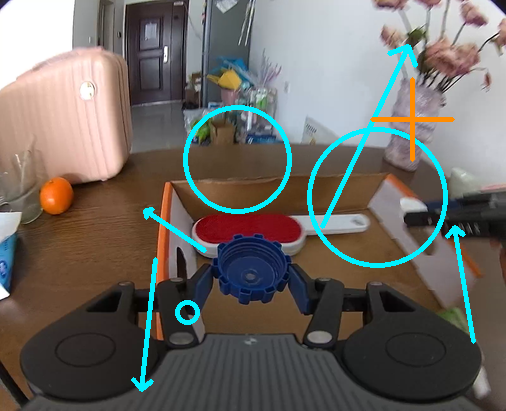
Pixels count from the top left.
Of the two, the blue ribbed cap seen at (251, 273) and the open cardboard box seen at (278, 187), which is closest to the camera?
The blue ribbed cap.
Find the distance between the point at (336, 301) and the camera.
8.0 cm.
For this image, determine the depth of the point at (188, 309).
9.5 cm.
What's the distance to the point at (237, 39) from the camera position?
226.8 cm.
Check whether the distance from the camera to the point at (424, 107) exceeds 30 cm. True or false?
True.
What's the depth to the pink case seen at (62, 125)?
27.5 cm.
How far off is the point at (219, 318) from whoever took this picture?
20.5 cm.
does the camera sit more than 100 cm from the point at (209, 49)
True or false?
True.
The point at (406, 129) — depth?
47.9 cm.
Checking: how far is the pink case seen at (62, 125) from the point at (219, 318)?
37.4 cm.
